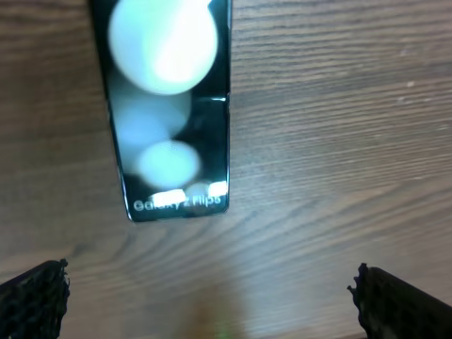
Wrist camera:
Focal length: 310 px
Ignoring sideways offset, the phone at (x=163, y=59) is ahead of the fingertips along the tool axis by 10.4 cm.
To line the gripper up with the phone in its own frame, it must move 5.3 cm up.
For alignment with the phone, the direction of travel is left.
